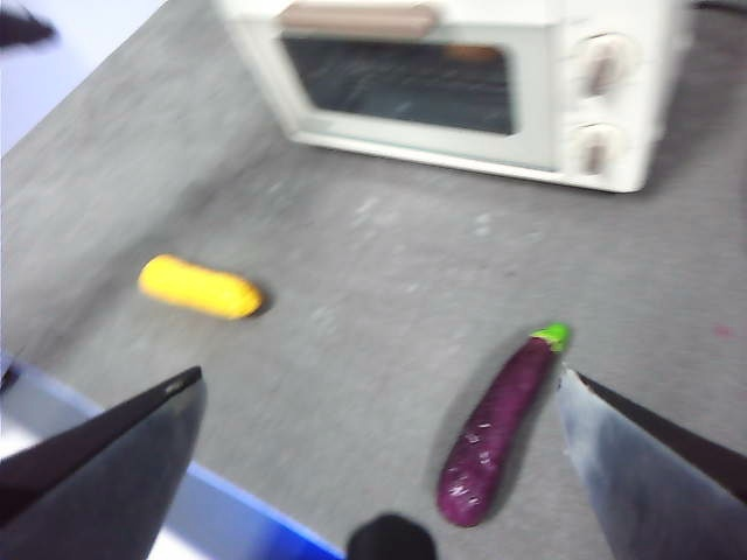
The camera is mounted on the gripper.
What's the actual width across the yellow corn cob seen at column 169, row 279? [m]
0.040 metres

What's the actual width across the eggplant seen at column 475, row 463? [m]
0.030 metres

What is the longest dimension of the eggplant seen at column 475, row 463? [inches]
5.9 inches end to end.

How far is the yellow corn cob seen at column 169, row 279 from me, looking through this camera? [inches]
Roughly 20.0 inches.

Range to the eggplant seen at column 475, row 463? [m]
Around 0.340 metres.

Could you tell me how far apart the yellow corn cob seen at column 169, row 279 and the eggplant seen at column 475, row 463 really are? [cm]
Around 33.4 centimetres.

